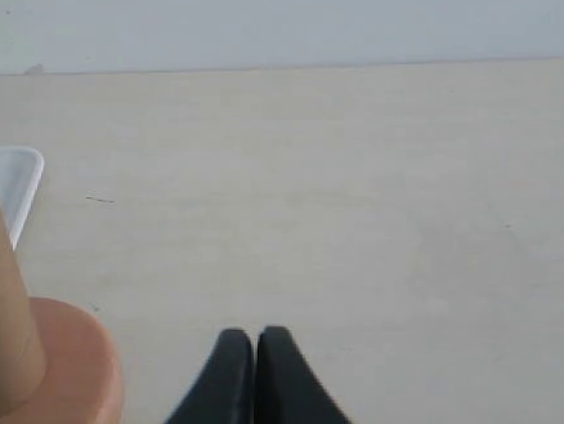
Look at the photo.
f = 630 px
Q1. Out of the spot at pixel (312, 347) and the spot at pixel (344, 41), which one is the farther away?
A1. The spot at pixel (344, 41)

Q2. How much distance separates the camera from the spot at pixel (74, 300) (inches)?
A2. 15.0 in

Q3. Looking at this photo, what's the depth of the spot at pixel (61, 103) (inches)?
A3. 23.8 in

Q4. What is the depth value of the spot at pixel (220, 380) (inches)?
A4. 3.7 in

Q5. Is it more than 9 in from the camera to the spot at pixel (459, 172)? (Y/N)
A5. Y

